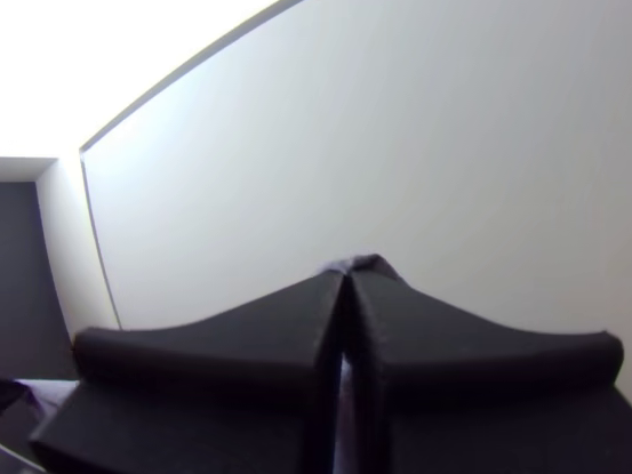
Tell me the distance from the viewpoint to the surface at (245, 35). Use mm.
The surface at (245, 35) sits about 843 mm away.
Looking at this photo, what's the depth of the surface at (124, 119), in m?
About 1.074 m from the camera.
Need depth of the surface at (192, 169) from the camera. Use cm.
I'd estimate 96.3 cm.
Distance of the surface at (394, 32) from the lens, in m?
It's 0.685 m away.
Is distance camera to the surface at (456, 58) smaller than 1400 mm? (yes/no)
Yes
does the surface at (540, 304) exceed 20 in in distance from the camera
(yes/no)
Yes
